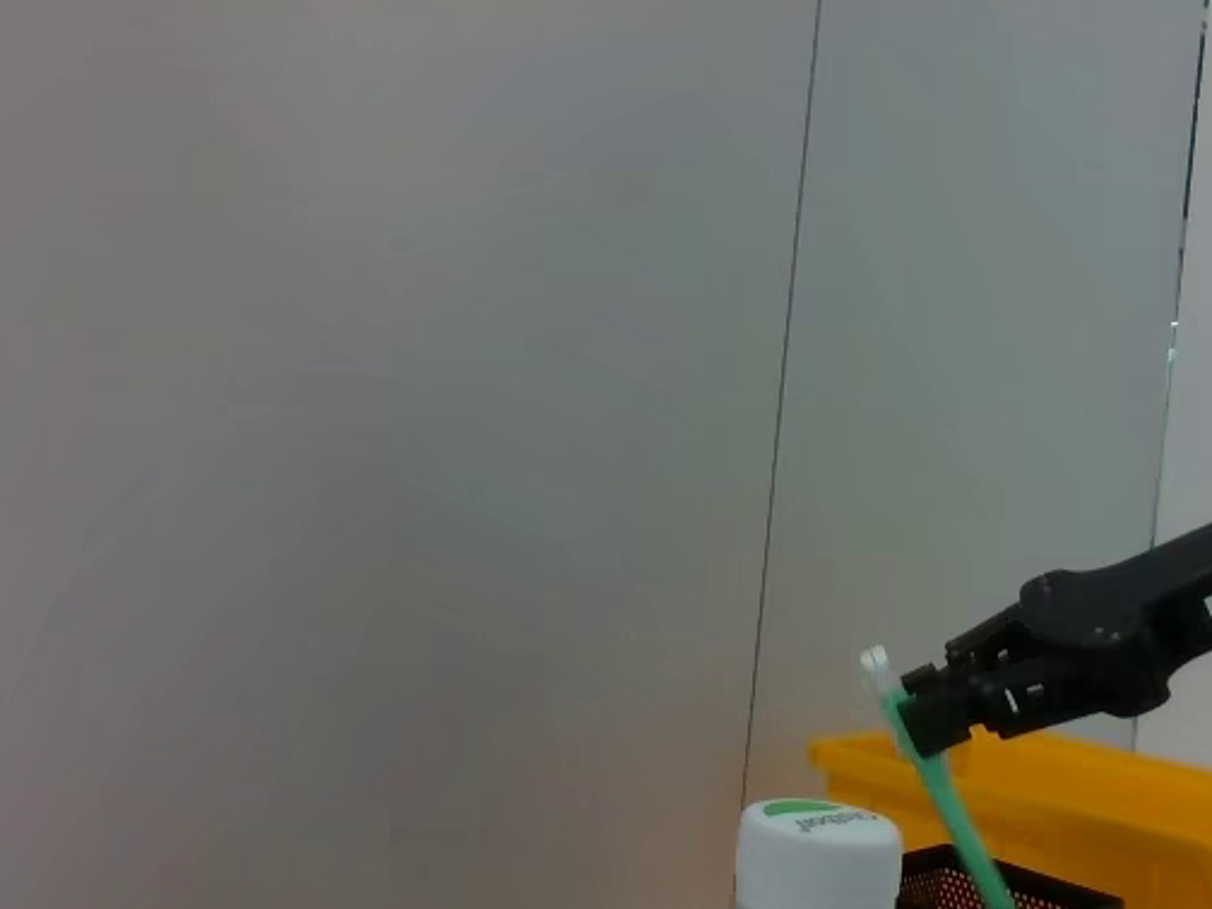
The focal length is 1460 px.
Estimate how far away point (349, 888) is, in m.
0.546
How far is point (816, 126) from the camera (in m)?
0.705
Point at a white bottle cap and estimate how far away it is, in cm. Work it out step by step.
Pixel: (818, 866)
Endpoints: (739, 859), (898, 880)
Span in pixels = sqrt((898 - 739)**2 + (880 - 859)**2) = 160 px
Physical span ~ 3.1 cm
Depth = focal length * physical span / span in pixels = 1460 * 3.1 / 160 = 28.3 cm
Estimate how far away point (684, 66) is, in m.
0.637
